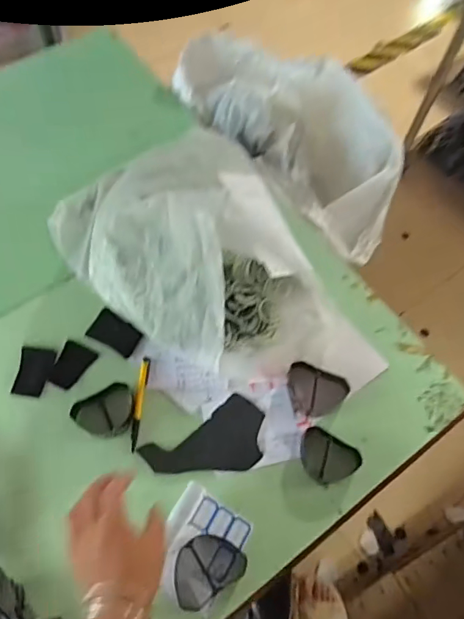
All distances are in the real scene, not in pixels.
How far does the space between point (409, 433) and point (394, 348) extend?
0.421 ft

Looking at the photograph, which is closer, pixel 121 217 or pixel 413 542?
pixel 121 217

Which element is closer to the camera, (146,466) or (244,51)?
(146,466)

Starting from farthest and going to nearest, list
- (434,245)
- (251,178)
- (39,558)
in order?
1. (434,245)
2. (251,178)
3. (39,558)

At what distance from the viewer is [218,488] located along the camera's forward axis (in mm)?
643

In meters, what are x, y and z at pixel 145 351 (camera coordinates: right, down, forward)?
(-0.129, 0.063, 0.715)

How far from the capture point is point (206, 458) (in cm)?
66.1

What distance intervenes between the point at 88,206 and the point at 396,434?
0.61 meters

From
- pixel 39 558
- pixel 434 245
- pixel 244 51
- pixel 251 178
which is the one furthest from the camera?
pixel 434 245

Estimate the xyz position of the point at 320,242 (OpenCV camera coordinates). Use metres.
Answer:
(0.153, -0.116, 0.830)

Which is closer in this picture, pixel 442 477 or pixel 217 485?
pixel 217 485

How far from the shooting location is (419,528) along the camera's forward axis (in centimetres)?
131.2

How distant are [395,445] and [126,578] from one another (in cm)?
40.1

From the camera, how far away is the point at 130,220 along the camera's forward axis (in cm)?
67.4

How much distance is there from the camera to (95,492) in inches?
19.73

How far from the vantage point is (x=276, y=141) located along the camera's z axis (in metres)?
0.94

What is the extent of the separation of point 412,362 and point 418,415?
0.08 meters

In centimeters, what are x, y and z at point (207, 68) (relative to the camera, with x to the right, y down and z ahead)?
(-4.8, -47.5, 94.8)

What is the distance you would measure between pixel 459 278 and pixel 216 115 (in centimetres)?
110.0

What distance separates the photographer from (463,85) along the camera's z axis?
1.44 m

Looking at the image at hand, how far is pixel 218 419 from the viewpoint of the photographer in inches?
26.73

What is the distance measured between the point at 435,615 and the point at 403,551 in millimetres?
176

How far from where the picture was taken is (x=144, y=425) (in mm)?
671
